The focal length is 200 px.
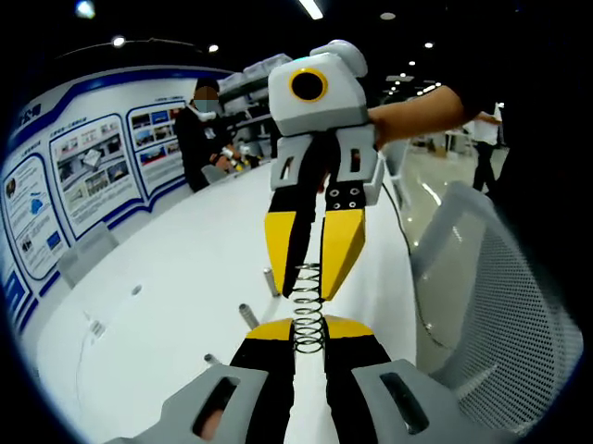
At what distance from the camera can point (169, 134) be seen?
1.840m

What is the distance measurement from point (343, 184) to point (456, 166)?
176.32 inches

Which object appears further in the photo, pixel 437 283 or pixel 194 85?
pixel 194 85

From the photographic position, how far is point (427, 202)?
1988mm

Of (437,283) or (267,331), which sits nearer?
(267,331)

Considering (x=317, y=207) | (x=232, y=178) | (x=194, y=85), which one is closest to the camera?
(x=317, y=207)

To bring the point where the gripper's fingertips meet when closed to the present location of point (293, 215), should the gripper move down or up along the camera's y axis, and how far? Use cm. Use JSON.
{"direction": "up", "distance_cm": 6.5}

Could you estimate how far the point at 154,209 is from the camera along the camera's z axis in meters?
1.804

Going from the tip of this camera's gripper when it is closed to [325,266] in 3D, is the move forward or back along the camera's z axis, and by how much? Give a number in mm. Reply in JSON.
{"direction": "back", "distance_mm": 22}

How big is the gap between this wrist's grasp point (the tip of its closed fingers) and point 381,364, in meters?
0.066

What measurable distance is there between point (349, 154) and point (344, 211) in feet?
0.161

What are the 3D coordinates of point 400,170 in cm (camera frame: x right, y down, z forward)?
(53.3, -30.4, 93.8)

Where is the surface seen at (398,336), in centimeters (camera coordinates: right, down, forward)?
(12.5, 14.2, 20.3)

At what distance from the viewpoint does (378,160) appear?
0.390 feet

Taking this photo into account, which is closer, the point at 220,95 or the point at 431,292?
the point at 431,292

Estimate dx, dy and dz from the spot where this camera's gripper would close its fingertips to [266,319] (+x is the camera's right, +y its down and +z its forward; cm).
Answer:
(-5.8, 8.2, 15.4)

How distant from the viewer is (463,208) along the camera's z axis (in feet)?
0.718

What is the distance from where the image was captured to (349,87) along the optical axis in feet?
0.365

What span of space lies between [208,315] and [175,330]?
7.4cm

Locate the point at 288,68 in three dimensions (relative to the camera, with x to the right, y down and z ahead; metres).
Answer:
(-0.010, -0.112, 0.106)

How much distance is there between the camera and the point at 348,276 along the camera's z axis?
323 millimetres

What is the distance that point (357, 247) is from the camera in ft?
0.328

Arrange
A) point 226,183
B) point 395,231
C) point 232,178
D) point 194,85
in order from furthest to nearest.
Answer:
point 194,85 > point 232,178 > point 226,183 > point 395,231

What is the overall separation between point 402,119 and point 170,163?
2.562 meters

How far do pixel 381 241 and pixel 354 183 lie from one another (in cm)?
31.2

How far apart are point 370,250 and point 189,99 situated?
3.005m

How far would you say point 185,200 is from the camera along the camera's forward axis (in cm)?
107.8
